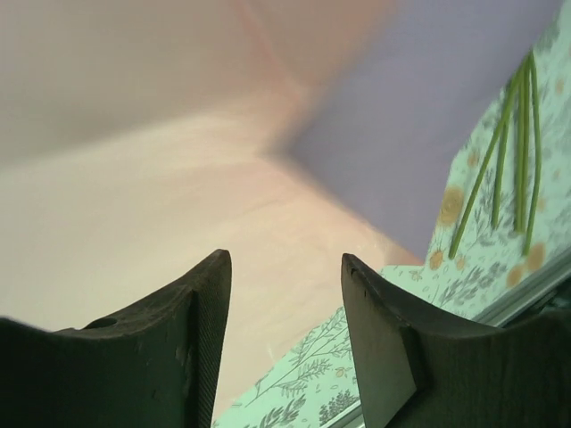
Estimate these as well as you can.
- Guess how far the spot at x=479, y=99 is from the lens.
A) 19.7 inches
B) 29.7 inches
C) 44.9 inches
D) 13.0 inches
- D)
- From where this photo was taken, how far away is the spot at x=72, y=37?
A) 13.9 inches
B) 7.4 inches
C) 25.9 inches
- B)
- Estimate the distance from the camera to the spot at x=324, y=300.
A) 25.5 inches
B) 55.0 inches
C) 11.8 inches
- C)
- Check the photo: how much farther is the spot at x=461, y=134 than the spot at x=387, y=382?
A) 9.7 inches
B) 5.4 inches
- A)
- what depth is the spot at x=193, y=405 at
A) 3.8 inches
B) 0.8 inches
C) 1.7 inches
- A)
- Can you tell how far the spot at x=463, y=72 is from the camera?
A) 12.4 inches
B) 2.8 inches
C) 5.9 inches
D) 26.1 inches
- A)
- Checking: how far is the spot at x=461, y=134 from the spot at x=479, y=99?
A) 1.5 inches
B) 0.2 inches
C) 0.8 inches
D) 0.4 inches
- A)
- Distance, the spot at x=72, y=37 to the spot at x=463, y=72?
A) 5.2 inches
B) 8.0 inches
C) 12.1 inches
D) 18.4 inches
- C)
